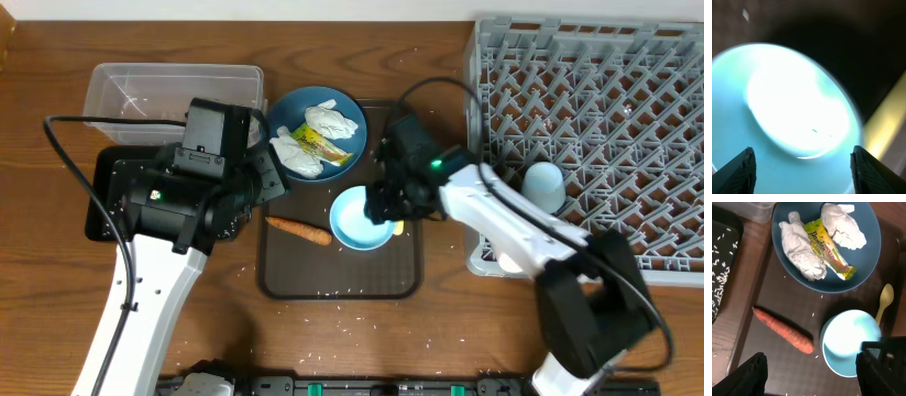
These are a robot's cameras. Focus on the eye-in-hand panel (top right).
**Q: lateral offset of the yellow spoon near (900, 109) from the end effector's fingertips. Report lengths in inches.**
right by 2.7 inches

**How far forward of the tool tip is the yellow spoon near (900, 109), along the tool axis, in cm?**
3.6 centimetres

